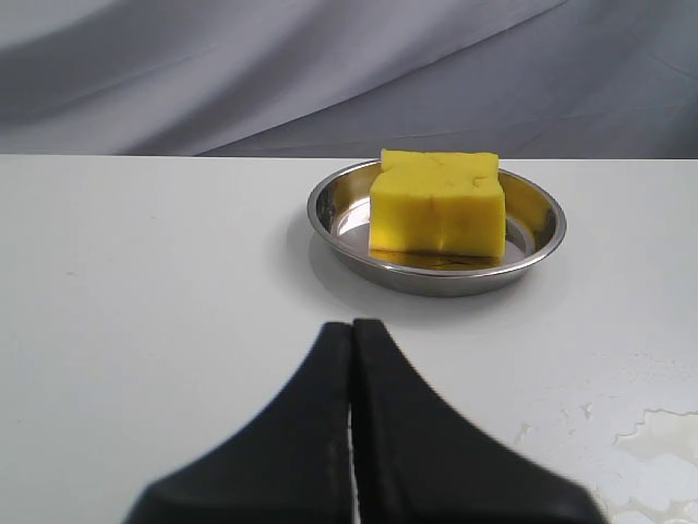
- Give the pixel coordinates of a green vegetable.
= not in frame
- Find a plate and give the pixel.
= x=447, y=284
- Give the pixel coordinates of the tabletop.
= x=153, y=284
